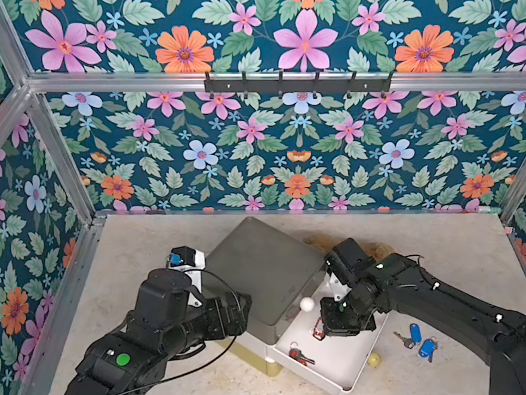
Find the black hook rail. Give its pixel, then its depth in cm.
(279, 84), 94.2 cm
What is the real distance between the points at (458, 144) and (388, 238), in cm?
30.0
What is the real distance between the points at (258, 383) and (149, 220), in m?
0.574
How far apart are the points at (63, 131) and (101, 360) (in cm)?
76.4
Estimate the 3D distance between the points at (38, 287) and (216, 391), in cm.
50.9
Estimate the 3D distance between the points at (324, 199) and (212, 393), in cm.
61.9
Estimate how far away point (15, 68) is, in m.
0.911
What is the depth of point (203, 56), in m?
0.925
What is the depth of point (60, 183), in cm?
114.6
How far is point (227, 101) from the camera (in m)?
1.010
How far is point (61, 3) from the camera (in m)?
0.838
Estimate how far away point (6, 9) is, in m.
0.852
